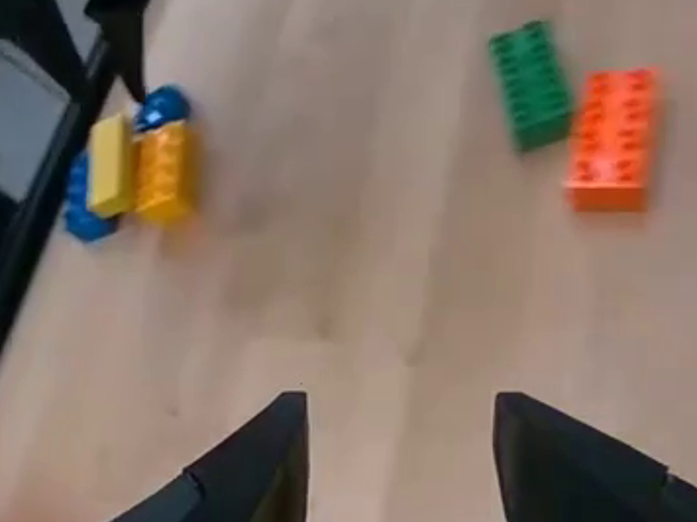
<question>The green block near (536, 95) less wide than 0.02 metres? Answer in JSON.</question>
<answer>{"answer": false}</answer>
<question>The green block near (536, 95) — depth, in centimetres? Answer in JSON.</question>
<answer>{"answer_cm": 30.6}</answer>
